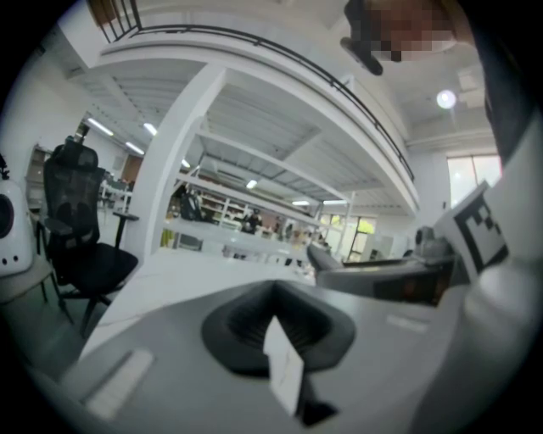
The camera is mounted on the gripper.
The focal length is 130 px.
Pixel column 364, row 253 or pixel column 262, row 164, farther from camera? -> pixel column 364, row 253
At what distance from the camera does pixel column 361, row 217 appear? Measure in feet. Roughly is fine. Digits only. -> 15
Let me know the depth of pixel column 254, row 203. Measure in feet. Roughly is fine. Digits only. -> 4
For this image, determine the depth of pixel column 310, row 219. Measure in feet. Roughly is fine. Digits only. -> 4
